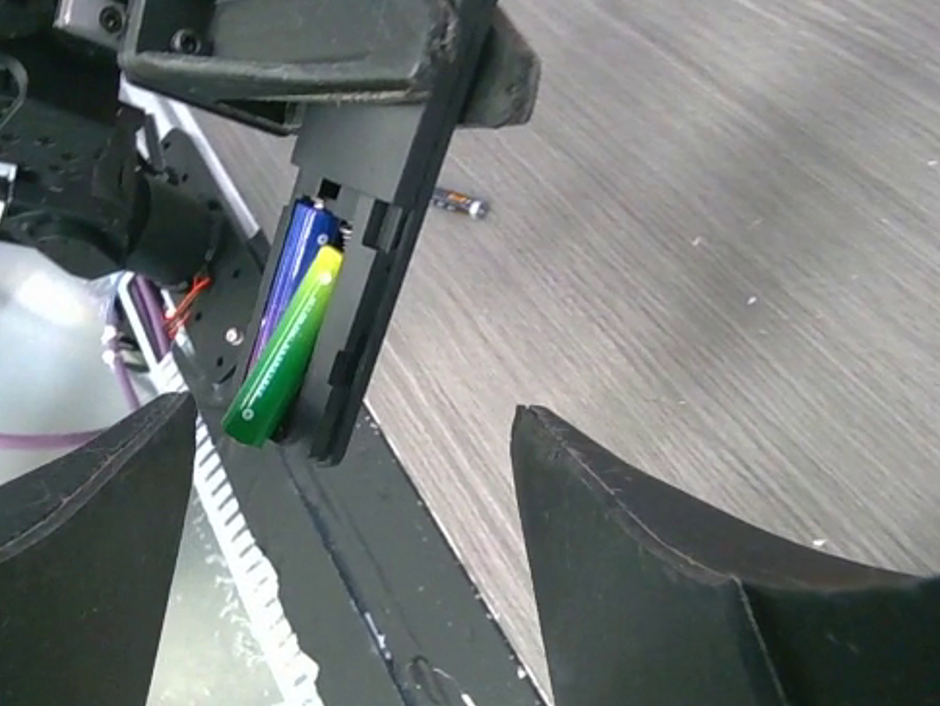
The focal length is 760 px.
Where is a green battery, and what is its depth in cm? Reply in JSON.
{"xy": [270, 390], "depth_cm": 15.1}
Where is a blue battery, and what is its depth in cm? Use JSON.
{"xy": [313, 227], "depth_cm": 15.4}
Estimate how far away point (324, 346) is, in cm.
14.9
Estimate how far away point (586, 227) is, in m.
0.354
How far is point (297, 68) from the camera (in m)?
0.145
